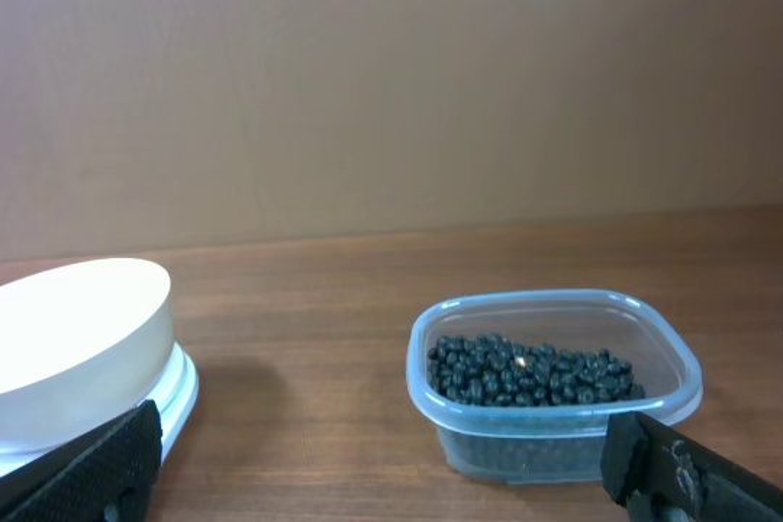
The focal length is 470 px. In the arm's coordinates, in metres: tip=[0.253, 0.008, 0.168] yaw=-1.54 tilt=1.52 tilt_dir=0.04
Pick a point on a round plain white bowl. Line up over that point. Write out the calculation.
Round plain white bowl: at (51, 350)
Spot straight below the gripper: below the image
Offset right in the image ≈ -0.283 m
Offset up in the image ≈ 0.223 m
Image right, in the arm's axes = (cos(yaw), sin(yaw)) = (cos(-1.54), sin(-1.54)) = (0.031, -1.000)
Image up, in the arm's axes = (-sin(yaw), cos(yaw)) = (1.000, 0.031)
Move = offset right × image right + offset up × image up = -0.283 × (0.031, -1.000) + 0.223 × (1.000, 0.031) = (0.214, 0.290) m
Target = tip + move = (0.253, 0.008) + (0.214, 0.290) = (0.467, 0.298) m
Length of the move = √(0.214² + 0.290²) = 0.360 m
Lined up to begin with (within 0.02 m)? 0.360 ≥ 0.02, so no
